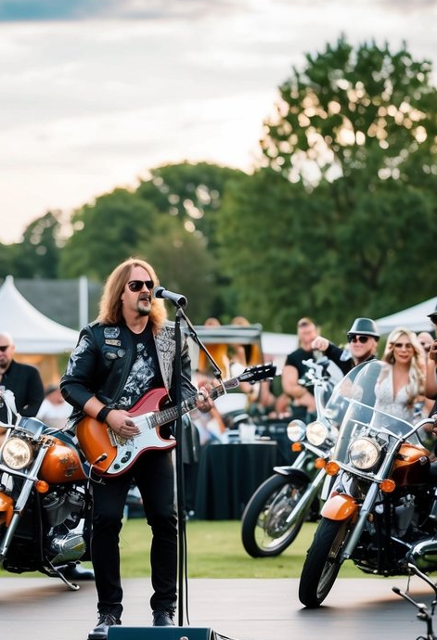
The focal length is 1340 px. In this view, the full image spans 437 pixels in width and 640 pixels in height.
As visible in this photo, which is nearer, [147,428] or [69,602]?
[147,428]

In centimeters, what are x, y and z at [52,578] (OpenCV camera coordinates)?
(-117, 183, 939)

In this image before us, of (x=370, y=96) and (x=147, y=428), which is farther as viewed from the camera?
(x=370, y=96)

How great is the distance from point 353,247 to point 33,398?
3309cm

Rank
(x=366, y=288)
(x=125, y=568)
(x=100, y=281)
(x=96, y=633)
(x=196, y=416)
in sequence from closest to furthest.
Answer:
(x=96, y=633) → (x=125, y=568) → (x=196, y=416) → (x=366, y=288) → (x=100, y=281)

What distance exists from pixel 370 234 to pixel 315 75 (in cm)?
631

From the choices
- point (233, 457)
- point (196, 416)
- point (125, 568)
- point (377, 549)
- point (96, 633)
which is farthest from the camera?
point (196, 416)

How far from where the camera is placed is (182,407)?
6.32 meters

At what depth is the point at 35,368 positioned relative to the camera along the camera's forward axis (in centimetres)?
1104

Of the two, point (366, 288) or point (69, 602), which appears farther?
point (366, 288)

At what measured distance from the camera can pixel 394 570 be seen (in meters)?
7.91

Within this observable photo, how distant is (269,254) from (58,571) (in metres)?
36.2

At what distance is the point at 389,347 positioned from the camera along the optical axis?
9004 mm

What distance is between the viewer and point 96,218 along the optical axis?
3048 inches

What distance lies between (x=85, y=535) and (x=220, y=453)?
7227 mm

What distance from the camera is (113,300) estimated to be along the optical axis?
21.4ft

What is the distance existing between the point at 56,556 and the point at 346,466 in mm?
1891

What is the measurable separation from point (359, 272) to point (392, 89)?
662cm

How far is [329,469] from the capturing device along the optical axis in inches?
301

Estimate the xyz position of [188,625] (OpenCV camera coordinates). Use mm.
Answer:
(-140, 1451, 6329)

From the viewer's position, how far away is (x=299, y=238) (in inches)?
1728

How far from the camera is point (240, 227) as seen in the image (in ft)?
151

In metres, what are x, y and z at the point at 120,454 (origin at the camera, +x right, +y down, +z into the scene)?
(-0.47, 0.64, 6.36)
